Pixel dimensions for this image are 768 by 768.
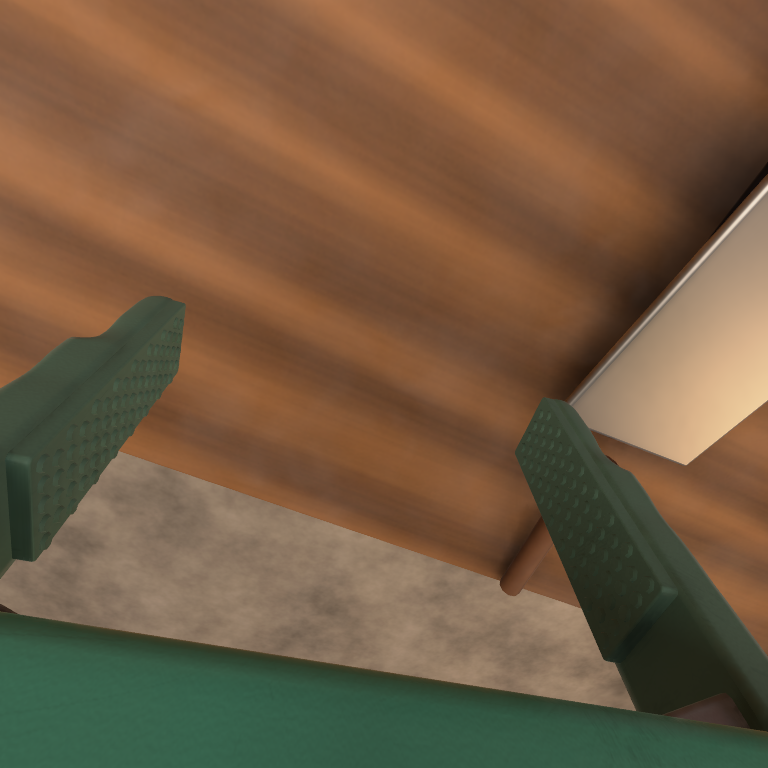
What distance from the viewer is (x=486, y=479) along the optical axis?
249mm

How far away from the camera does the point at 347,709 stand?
42 mm

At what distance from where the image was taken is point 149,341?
4.37 inches

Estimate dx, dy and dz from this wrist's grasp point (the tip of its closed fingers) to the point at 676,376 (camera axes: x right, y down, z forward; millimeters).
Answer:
(119, -3, 47)

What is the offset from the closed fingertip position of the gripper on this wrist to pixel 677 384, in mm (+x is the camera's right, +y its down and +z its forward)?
(121, 0, 50)

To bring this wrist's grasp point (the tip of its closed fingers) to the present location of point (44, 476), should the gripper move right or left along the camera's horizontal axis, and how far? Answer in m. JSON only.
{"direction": "left", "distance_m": 0.047}

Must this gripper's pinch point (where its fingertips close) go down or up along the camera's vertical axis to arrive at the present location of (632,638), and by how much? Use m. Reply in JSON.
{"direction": "down", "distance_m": 0.048}

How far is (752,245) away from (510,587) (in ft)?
0.65

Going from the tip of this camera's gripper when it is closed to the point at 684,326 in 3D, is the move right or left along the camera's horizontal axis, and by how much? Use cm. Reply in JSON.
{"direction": "right", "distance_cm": 11.4}

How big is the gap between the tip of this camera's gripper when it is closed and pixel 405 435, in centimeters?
9.4

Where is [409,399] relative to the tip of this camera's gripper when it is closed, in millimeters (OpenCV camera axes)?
(17, 7, 80)

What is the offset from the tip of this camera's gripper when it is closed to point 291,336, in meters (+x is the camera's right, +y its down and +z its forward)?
(-0.033, -0.020, 0.064)

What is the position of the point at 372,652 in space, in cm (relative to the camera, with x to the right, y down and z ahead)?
(-3.6, 84.4, 156.1)

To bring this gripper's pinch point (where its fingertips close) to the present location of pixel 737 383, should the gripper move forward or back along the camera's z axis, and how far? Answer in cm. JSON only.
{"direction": "forward", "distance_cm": 4.7}

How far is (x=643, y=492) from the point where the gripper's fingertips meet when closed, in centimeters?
7.7

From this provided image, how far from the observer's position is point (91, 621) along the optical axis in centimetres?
145.9

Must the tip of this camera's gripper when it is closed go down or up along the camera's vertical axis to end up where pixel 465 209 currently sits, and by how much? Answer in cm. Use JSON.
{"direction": "up", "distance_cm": 6.6}

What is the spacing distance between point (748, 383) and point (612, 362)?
2.14 inches

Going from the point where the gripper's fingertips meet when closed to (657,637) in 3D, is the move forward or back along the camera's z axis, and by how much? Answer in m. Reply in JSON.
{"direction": "back", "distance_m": 0.055}
